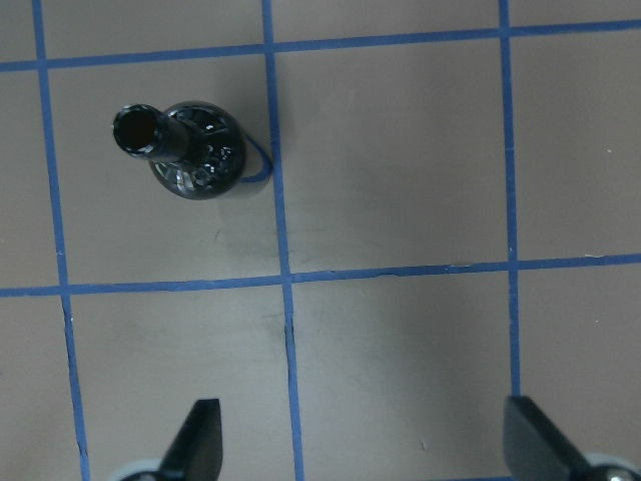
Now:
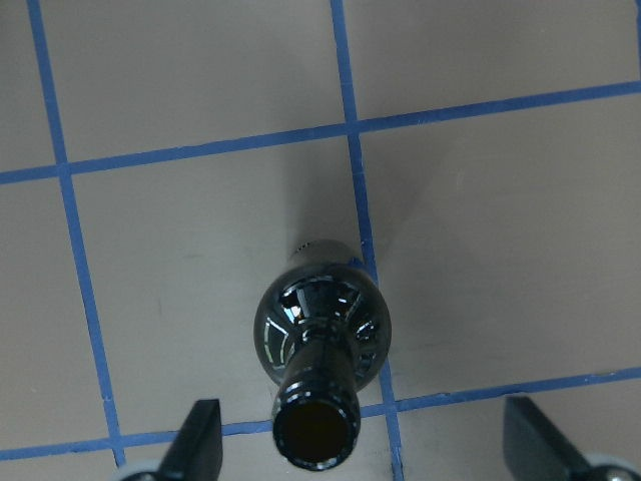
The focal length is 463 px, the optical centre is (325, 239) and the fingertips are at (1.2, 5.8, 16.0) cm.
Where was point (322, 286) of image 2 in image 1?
[200, 112]
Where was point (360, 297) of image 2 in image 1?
[226, 129]
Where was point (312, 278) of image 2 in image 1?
[196, 107]
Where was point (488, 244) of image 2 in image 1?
[371, 150]
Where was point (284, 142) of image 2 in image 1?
[215, 56]
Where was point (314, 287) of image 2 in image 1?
[194, 111]
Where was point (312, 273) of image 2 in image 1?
[194, 106]
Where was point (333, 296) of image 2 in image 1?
[205, 120]
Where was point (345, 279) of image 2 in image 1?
[222, 117]
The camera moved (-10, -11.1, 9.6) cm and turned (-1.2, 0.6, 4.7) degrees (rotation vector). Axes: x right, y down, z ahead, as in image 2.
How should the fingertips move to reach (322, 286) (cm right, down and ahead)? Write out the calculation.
Same point in image 1: (200, 112)
Lens distortion: small
With the camera's turn undone = (200, 112) rotated by (1.2, -0.6, -4.7) degrees = (184, 112)
Disparity in y = 112 - 286 = -174 px
Pixels from centre = 112 - 239 = -127 px
Depth = (focal length × move down - pixels from centre × move ahead) / disparity = (463 × (-11.1) - (-127) × 9.6) / (-174) = (-5139.3 - (-1219.2)) / (-174) = -3920.1 / (-174) = 22.5 cm
Right of the camera = (x - centre x) × depth / focal length = (322 - 325) × 22.5 / 463 = -0.1 cm
Down from the camera = (y - centre y) × depth / focal length = (286 - 239) × 22.5 / 463 = 2.3 cm
From the fingertips = (right, down, depth) - fingertips = (-0.1, 2.3, 22.5) - (1.2, 5.8, 16.0) = (-1.3, -3.5, 6.5) cm
Between the fingers? no
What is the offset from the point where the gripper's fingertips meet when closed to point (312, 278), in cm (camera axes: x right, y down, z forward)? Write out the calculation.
Same point in image 1: (196, 107)
Lens distortion: small
With the camera's turn undone = (196, 107) rotated by (1.2, -0.6, -4.7) degrees = (179, 107)
Disparity in y = 107 - 278 = -171 px
Pixels from centre = 107 - 239 = -132 px
Depth = (focal length × move down - pixels from centre × move ahead) / disparity = (463 × (-11.1) - (-132) × 9.6) / (-171) = (-5139.3 - (-1267.2)) / (-171) = -3872.1 / (-171) = 22.6 cm
Right of the camera = (x - centre x) × depth / focal length = (312 - 325) × 22.6 / 463 = -0.6 cm
Down from the camera = (y - centre y) × depth / focal length = (278 - 239) × 22.6 / 463 = 1.9 cm
From the fingertips = (right, down, depth) - fingertips = (-0.6, 1.9, 22.6) - (1.2, 5.8, 16.0) = (-1.8, -3.9, 6.6) cm
Between the fingers? no
